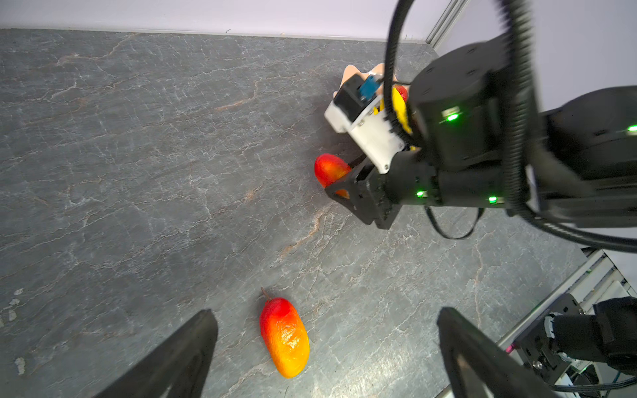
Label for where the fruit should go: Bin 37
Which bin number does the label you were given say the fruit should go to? The label says the fruit should go to bin 37.
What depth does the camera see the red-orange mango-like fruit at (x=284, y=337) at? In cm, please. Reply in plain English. 25.1cm, roughly.
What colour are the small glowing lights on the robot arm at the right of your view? Green
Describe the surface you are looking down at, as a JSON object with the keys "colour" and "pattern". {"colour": "grey", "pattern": "marble-like veins"}
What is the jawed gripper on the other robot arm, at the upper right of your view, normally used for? Grasping and holding objects
